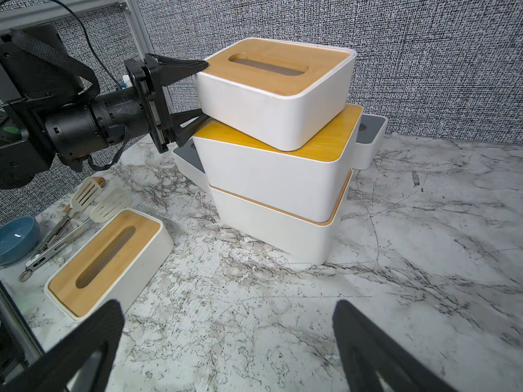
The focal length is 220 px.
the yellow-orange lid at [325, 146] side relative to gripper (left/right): right
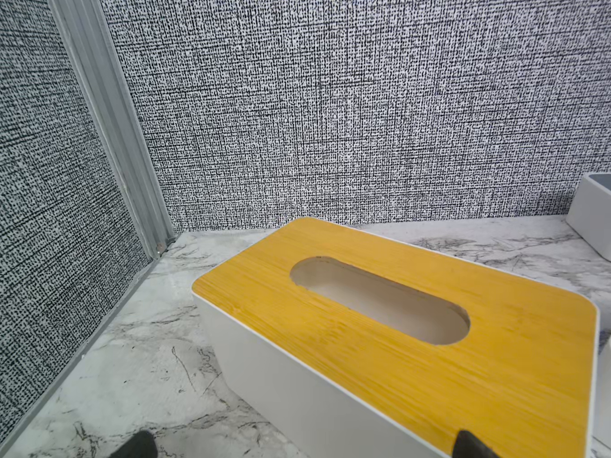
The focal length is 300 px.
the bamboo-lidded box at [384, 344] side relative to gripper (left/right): right
